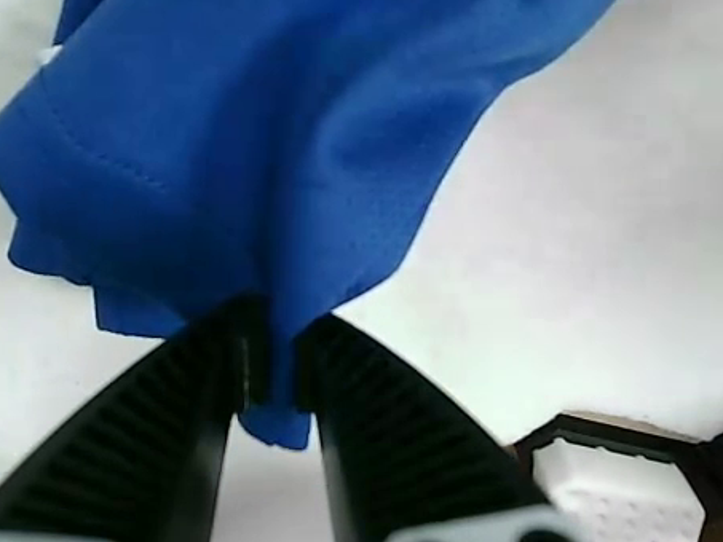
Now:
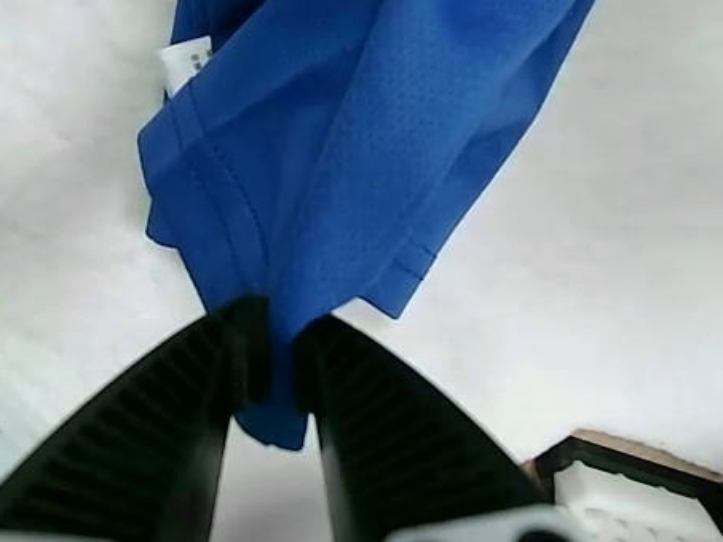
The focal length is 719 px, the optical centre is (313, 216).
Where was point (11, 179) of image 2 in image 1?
out of view
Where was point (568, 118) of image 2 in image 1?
[569, 91]
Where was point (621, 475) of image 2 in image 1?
[602, 449]
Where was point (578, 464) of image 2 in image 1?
[560, 441]
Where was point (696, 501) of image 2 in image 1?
[673, 466]
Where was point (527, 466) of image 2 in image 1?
[509, 446]
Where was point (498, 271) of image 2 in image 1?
[482, 259]
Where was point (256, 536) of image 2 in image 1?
[219, 528]
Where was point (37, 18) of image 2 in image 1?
out of view
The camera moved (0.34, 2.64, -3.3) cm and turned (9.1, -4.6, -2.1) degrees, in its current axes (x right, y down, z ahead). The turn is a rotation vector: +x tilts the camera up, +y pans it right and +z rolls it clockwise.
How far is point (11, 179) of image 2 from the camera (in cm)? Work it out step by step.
In image 1: out of view, so can't triangulate
Estimated depth ≈ 20.5 cm
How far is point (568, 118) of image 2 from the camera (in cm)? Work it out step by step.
In image 1: (569, 91)
Lens distortion: small
Without the rotation = (569, 91) rotated by (-9.1, 4.6, 2.1) degrees = (634, 215)
Shift in y = 215 − 118 = 97 px
Pixels from centre = 215 − 216 = -1 px
Depth = (focal length × move down − pixels from centre × move ahead) ÷ shift = (719 × 2.64 − (-1) × (-3.3)) ÷ 97 = (1898.16 − 3.3) ÷ 97 = 1894.86 ÷ 97 = 19.5 cm
